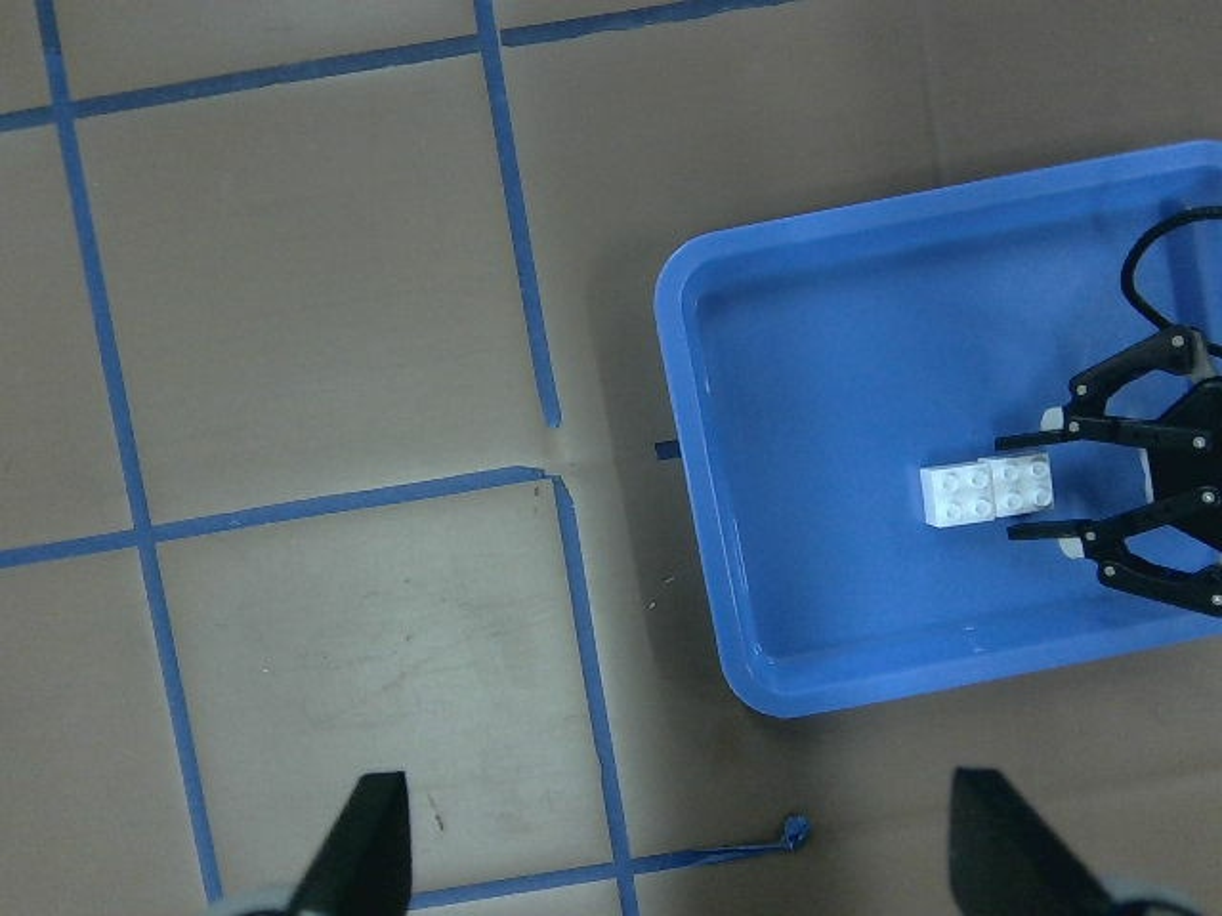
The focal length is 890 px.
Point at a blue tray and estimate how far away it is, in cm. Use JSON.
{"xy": [850, 348], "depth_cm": 50.5}
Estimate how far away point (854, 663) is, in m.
0.504
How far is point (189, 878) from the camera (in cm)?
52.2
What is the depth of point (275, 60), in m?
0.494
